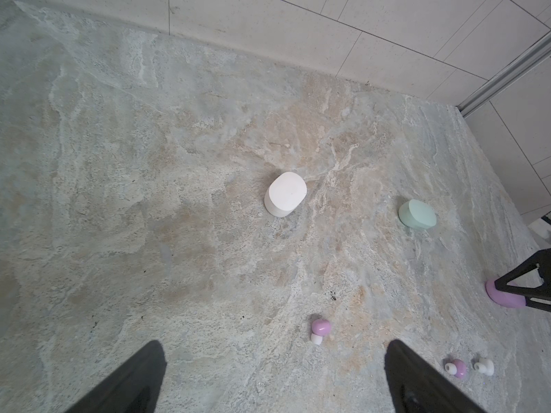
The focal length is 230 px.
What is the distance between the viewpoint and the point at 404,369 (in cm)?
7.7

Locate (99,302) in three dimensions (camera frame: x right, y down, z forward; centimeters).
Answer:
(-14.0, 7.2, 18.2)

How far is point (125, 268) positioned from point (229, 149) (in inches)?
6.47

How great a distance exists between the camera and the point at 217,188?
262 millimetres

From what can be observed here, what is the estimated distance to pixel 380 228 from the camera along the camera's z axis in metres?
0.335

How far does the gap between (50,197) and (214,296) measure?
161 mm

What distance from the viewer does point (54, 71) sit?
0.807 ft

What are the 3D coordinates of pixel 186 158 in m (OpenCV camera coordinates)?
(-0.100, -0.050, 0.262)

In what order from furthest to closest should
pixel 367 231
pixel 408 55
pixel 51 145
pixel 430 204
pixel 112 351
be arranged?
1. pixel 408 55
2. pixel 430 204
3. pixel 367 231
4. pixel 51 145
5. pixel 112 351

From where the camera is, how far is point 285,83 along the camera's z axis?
1.289 feet

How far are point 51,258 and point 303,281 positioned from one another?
0.225 metres

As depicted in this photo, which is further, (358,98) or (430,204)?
(358,98)

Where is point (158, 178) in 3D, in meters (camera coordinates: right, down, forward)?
(-0.121, -0.026, 0.241)

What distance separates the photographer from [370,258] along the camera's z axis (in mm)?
306

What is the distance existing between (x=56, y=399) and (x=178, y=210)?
0.154 m

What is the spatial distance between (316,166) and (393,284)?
18.4cm

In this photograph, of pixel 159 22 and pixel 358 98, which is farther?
pixel 358 98

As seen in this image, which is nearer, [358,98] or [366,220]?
[366,220]

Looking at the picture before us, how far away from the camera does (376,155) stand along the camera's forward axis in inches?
15.99

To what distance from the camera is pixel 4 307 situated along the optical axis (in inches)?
6.34

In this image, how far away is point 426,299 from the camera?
0.315 m

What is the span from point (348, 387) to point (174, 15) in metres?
0.502

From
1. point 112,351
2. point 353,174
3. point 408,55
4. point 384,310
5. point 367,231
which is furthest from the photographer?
point 408,55
